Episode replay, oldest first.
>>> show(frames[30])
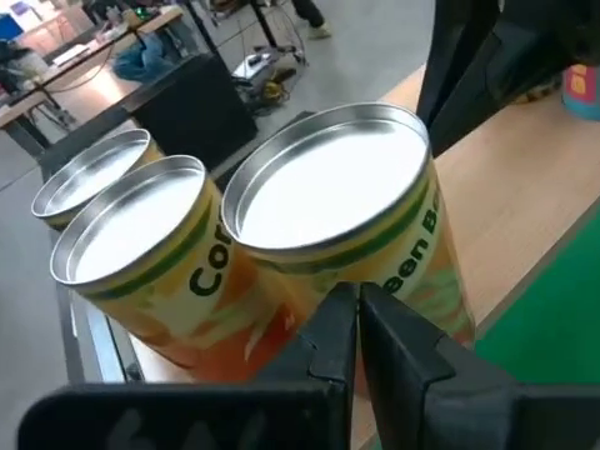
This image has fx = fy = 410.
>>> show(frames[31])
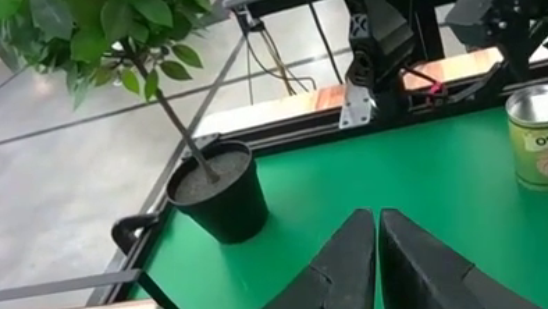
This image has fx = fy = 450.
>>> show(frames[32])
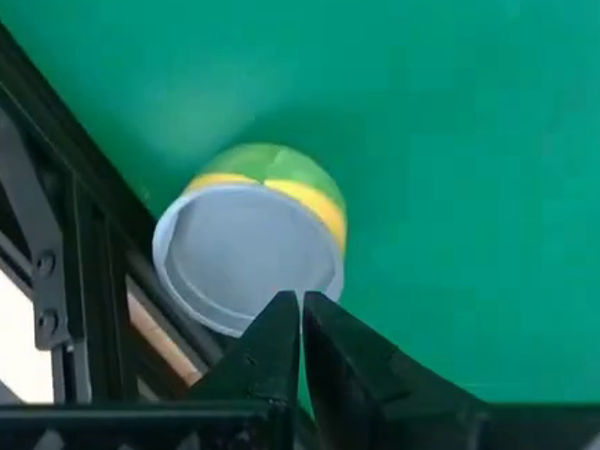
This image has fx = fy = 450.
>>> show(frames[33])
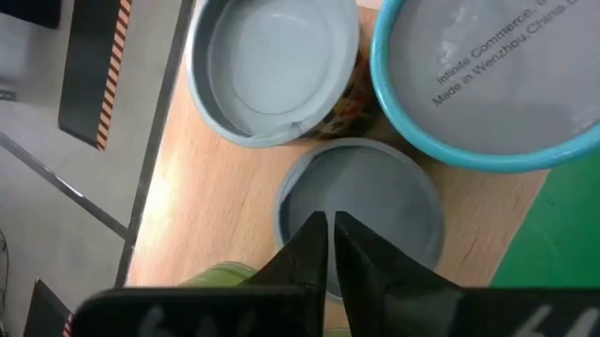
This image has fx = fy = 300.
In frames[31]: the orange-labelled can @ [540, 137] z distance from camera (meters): 0.437
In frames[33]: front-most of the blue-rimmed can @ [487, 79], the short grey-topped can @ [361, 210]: blue-rimmed can
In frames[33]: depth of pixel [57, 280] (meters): 2.052
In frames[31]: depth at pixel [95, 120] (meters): 3.791
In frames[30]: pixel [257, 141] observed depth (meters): 2.669
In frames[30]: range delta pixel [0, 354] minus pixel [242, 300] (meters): 2.008
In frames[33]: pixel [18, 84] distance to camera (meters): 2.081
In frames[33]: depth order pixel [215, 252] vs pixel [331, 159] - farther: pixel [215, 252]
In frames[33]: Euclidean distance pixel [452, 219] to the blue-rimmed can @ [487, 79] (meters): 0.070
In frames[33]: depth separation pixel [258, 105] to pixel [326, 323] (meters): 0.049
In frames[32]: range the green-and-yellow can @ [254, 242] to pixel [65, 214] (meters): 0.064
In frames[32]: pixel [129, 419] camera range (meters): 0.033
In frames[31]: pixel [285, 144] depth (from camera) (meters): 0.762
